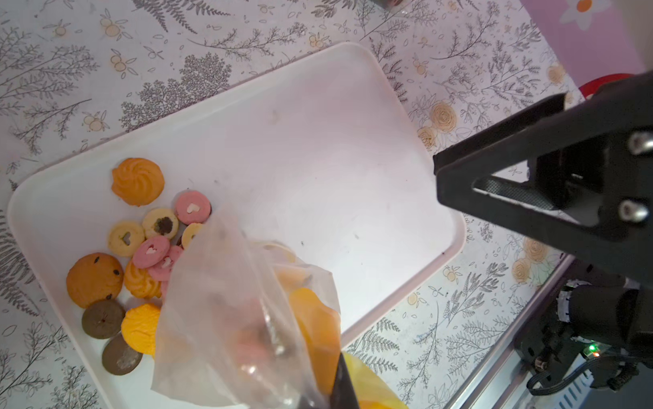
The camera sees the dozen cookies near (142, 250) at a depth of 0.238m.
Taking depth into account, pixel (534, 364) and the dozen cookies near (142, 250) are 0.437m apart.
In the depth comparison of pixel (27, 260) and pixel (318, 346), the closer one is pixel (318, 346).
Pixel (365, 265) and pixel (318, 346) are 0.204m apart.
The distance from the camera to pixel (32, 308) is 0.226m.
